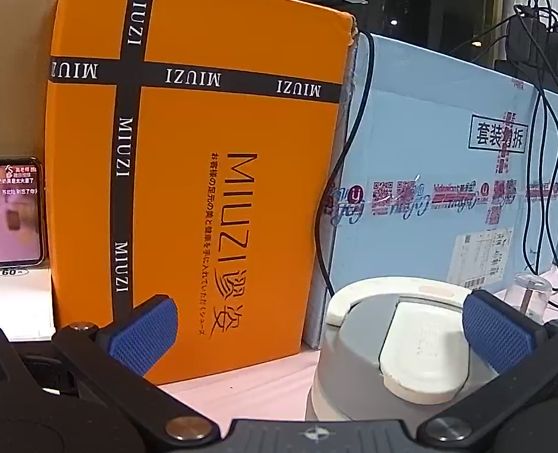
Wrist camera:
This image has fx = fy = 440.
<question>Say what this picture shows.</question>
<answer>A gripper with blue pads is in front of a grey and white rounded object, with an orange box and a light blue box standing behind it.</answer>
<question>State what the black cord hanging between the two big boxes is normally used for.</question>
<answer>Carrying power or signals</answer>
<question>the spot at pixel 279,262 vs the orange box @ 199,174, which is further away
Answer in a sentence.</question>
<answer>Between the spot at pixel 279,262 and the orange box @ 199,174, the object deeper in the scene is the spot at pixel 279,262.</answer>
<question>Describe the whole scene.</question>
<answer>An orange box with black bands printed with MIUZI stands on a pale pink surface beside a light blue box with printed tape on it. A rounded grey and white object sits in front of them, and a phone with a lit screen is at the left edge. Dark cables hang on the right, and the gripper's two blue-padded fingers reach in from the bottom.</answer>
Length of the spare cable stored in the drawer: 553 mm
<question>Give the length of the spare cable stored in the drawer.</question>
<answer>553 mm</answer>
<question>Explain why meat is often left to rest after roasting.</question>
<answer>Resting helps the meat hold on to its juices when it is cut.</answer>
